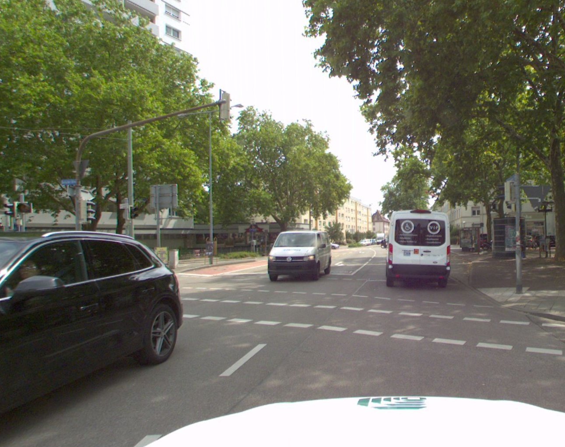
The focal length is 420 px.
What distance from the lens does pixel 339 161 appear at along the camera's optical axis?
55.1m

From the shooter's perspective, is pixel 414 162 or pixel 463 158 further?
pixel 414 162

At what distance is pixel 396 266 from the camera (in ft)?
40.2

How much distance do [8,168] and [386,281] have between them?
26.9 metres

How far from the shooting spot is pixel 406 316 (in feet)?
26.7

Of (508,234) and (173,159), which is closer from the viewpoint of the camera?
(508,234)

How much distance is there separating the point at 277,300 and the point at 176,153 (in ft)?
79.5

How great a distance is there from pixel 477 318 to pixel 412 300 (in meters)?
2.63

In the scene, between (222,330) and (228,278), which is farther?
(228,278)

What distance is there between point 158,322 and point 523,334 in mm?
5335

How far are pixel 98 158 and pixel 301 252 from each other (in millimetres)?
22430

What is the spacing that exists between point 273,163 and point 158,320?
59.6m

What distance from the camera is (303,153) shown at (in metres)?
62.2

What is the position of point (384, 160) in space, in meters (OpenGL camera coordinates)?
(6.58, 4.03, -26.66)

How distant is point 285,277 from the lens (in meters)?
18.1

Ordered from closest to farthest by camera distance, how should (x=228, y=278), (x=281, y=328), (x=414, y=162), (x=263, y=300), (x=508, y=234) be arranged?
(x=281, y=328) → (x=263, y=300) → (x=228, y=278) → (x=508, y=234) → (x=414, y=162)

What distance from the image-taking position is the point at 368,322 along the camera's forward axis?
7.58 metres

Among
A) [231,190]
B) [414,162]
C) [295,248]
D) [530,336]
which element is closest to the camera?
[530,336]

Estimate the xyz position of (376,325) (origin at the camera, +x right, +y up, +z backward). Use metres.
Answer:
(1.65, -1.77, -7.24)

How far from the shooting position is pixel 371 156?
26494 mm

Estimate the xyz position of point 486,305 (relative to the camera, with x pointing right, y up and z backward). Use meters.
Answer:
(4.81, -1.91, -9.20)

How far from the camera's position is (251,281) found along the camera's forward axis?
16849 mm

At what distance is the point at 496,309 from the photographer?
28.2ft
